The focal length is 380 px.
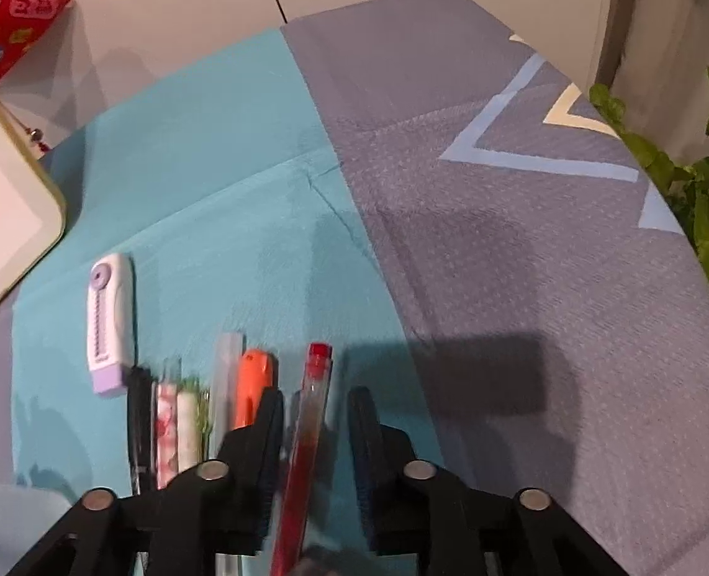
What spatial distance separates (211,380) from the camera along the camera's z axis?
0.151 metres

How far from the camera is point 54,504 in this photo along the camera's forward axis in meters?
0.135

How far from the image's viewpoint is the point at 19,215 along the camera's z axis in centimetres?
18.8

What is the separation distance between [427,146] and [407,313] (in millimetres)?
88

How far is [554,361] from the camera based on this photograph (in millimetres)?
130

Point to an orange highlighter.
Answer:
[254, 378]

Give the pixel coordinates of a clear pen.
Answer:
(226,366)

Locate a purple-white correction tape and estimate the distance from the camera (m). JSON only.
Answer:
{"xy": [111, 322], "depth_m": 0.158}

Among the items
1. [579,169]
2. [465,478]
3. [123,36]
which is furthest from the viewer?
[123,36]

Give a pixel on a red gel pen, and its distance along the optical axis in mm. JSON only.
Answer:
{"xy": [297, 472], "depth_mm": 125}

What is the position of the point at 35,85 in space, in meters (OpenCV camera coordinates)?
(-0.446, -0.301, 0.346)

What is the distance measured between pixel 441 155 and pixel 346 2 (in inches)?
15.13

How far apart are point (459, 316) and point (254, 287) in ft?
0.291

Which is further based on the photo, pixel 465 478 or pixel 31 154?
pixel 31 154

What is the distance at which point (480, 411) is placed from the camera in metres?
0.129

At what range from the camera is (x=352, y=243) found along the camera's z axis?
16.6cm

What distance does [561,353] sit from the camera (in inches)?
5.16

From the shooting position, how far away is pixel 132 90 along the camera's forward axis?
42.9 centimetres

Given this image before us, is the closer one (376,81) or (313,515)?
(313,515)

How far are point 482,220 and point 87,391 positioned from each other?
213 mm

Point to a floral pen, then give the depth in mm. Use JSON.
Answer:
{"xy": [167, 422], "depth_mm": 139}

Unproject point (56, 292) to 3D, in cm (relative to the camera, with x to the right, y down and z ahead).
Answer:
(-19.3, 0.1, 19.4)
